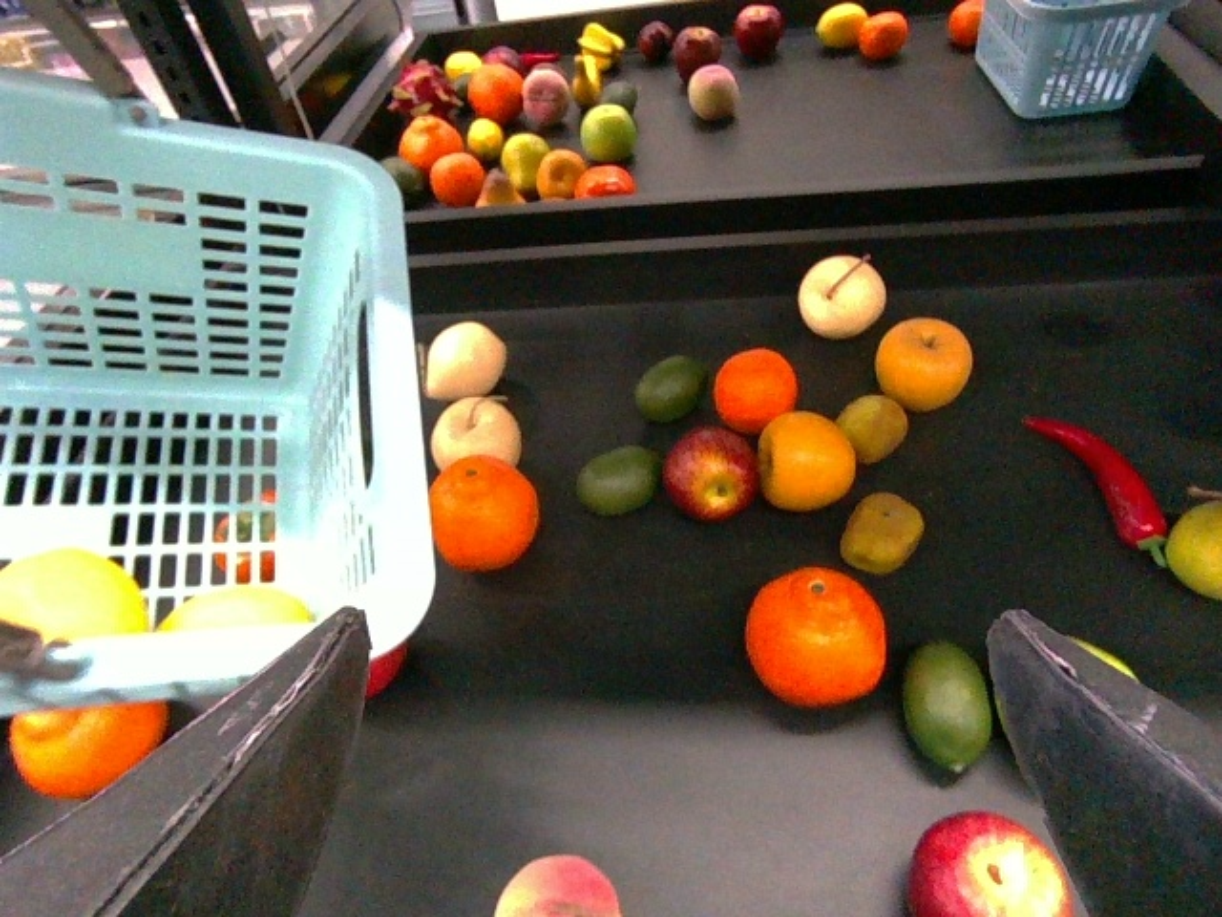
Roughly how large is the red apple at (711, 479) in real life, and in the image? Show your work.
True size: about 7.9 cm
Opposite edges: (711, 426), (711, 520)
Size in the image = 520 - 426 = 94 px
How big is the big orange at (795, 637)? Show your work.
True size: about 9.2 cm
Opposite edges: (745, 637), (884, 637)
Size in the image = 884 - 745 = 139 px
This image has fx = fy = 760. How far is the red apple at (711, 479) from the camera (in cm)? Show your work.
Depth = focal length * true size / size in the image = 760 * 7.9 / 94 = 63.9 cm
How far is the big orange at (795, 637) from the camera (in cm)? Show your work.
Depth = focal length * true size / size in the image = 760 * 9.2 / 139 = 50.3 cm
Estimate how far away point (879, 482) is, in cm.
66.9
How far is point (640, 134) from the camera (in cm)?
118.4
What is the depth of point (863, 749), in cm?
51.4
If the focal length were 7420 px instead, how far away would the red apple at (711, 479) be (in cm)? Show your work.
Depth = focal length * true size / size in the image = 7420 * 7.9 / 94 = 623.6 cm
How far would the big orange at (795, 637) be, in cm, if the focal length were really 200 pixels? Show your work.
Depth = focal length * true size / size in the image = 200 * 9.2 / 139 = 13.2 cm
